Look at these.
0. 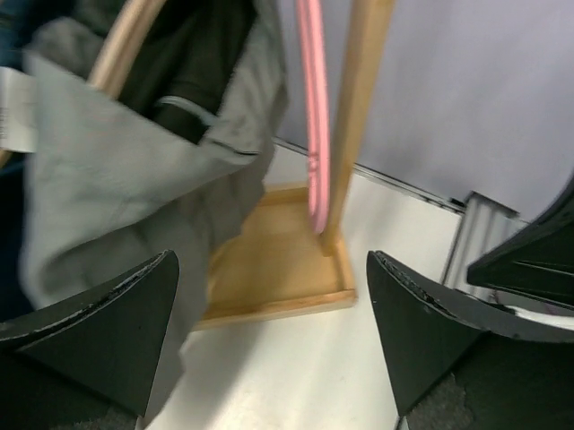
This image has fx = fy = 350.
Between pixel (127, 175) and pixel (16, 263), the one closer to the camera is pixel (127, 175).
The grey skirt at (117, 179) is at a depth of 19.2 cm.
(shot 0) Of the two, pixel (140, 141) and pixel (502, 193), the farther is pixel (502, 193).
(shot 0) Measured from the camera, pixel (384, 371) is 54.6 cm away.
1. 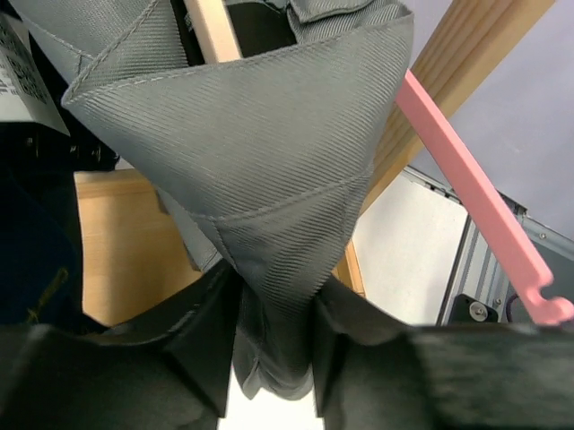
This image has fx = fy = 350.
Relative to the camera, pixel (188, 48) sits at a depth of 9.1 cm.
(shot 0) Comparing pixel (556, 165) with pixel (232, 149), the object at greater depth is pixel (556, 165).
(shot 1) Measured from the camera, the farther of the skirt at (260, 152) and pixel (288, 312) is pixel (288, 312).
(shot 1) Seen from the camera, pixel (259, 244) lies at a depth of 9.0 cm.
